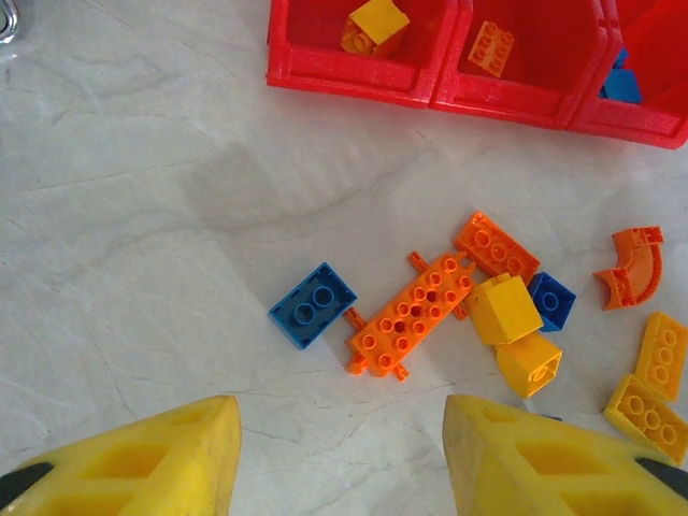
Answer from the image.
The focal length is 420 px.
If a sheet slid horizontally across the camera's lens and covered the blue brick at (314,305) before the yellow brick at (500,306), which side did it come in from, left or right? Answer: left
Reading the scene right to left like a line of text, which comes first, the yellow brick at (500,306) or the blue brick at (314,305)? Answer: the yellow brick
